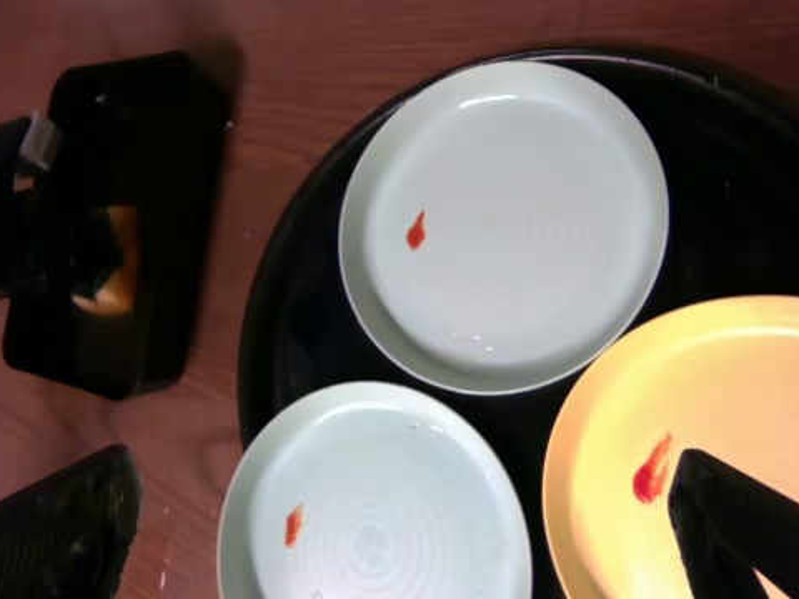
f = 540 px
Sideways adjustment for the yellow plate at <779, 375>?
right by 16.6 cm
Tell me the along-axis distance from the gripper's tips to the yellow plate at <779, 375>.
12.8 cm
